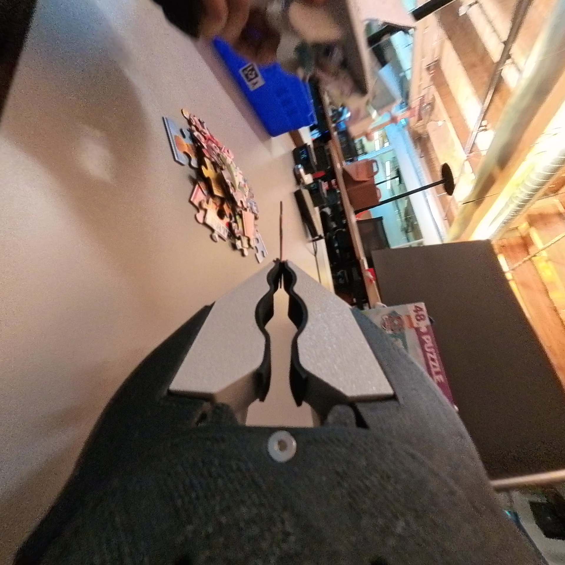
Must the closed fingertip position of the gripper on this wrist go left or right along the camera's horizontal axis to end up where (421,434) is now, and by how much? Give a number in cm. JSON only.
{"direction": "right", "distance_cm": 3.3}

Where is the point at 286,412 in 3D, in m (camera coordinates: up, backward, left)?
(-0.169, -0.308, -0.006)

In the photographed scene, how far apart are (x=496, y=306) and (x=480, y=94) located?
5.655 m

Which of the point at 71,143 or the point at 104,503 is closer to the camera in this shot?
the point at 104,503

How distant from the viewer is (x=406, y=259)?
53.6cm

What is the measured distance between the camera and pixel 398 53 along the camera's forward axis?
472.6 centimetres

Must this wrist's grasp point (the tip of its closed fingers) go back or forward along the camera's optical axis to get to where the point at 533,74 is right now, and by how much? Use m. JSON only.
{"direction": "forward", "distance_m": 2.151}

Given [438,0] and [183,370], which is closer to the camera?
[183,370]

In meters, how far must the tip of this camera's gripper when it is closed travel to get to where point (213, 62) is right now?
0.391

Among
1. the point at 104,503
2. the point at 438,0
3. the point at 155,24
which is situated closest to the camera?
the point at 104,503

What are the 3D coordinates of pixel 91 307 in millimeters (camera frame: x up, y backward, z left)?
(-14, -133, 107)

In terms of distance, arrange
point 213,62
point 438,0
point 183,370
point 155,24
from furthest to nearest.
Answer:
point 438,0 > point 213,62 > point 155,24 > point 183,370

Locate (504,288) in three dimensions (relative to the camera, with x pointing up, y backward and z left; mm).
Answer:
(-12, -513, -480)

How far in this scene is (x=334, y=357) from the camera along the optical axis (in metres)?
0.074

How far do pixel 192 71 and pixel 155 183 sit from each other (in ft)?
0.671

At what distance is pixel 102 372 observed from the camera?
13.1cm

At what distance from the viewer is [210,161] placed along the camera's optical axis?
26.7 cm

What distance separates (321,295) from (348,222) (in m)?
2.002

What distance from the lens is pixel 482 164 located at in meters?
3.433

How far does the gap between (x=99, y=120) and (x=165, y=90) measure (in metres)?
0.109

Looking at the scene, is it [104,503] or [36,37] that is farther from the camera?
[36,37]

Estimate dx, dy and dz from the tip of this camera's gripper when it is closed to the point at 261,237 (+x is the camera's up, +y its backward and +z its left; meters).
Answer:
(0.055, -0.214, 0.033)

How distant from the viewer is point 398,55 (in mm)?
4717

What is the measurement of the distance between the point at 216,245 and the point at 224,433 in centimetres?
22.2

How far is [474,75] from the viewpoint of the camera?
4130mm

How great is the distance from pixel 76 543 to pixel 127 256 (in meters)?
0.153

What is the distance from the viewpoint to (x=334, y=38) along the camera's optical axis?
0.559ft
